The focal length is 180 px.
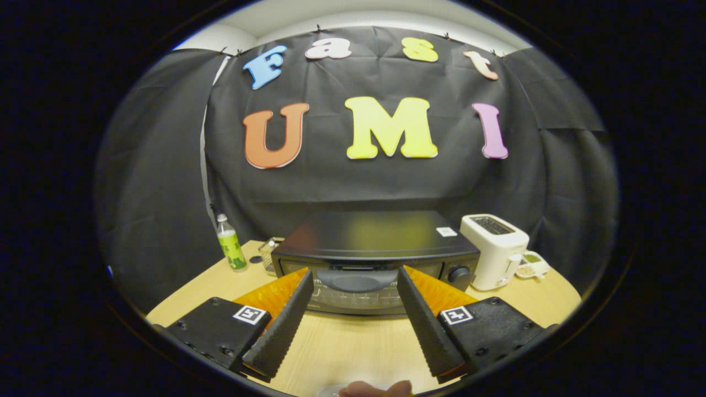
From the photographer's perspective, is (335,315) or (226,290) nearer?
(335,315)

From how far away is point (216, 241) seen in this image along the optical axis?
0.640 m

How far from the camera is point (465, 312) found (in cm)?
5.9

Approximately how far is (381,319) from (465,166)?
0.663m

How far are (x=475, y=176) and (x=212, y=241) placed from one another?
123.6 cm

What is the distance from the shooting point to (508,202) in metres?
0.619

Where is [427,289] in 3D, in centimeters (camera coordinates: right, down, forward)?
(4.8, 7.0, 10.2)

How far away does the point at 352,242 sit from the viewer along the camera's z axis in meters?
0.272

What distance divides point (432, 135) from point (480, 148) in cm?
23.0

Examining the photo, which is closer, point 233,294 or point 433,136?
point 233,294

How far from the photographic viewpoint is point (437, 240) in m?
0.258

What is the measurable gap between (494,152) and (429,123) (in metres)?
0.335

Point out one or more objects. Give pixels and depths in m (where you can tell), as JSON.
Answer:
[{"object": "food", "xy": [375, 390]}, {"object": "green-labelled bottle", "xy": [230, 245], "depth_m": 0.385}, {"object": "black toaster oven", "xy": [375, 259], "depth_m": 0.220}, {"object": "white toaster", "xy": [496, 250], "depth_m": 0.267}, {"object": "pale wooden table", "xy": [353, 347]}]

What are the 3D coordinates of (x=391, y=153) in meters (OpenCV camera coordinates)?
(0.123, -0.204, 0.626)

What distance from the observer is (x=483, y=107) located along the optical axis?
1.788 ft

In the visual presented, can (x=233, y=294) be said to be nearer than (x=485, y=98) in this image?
Yes

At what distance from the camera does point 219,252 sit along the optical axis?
0.644 metres

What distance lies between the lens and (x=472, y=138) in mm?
583
